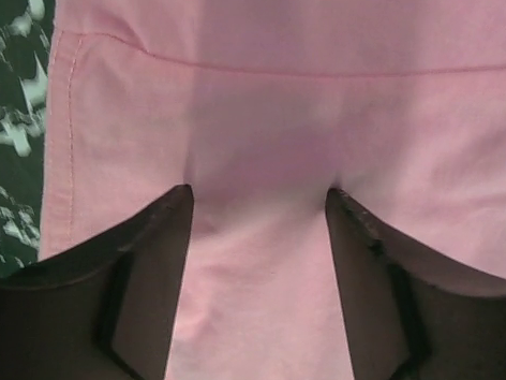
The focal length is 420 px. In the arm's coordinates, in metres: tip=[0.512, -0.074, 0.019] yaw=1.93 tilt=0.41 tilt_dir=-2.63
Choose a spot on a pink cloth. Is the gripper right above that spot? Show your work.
Pink cloth: at (270, 42)
Going straight down, the gripper lands at: (259, 188)
Offset right in the image ≈ 0.003 m
Offset up in the image ≈ 0.053 m
Image right, in the arm's axes = (cos(yaw), sin(yaw)) = (cos(1.93), sin(1.93)) = (-0.352, 0.936)
Image up, in the arm's axes = (-sin(yaw), cos(yaw)) = (-0.936, -0.352)
Move = offset right × image right + offset up × image up = 0.003 × (-0.352, 0.936) + 0.053 × (-0.936, -0.352) = (-0.051, -0.016) m
New position = tip + move = (0.512, -0.074) + (-0.051, -0.016) = (0.461, -0.090) m
Length of the move = √((-0.051)² + (-0.016)²) = 0.053 m
Lined up (within 0.02 m)? 0.053 ≥ 0.02, so no
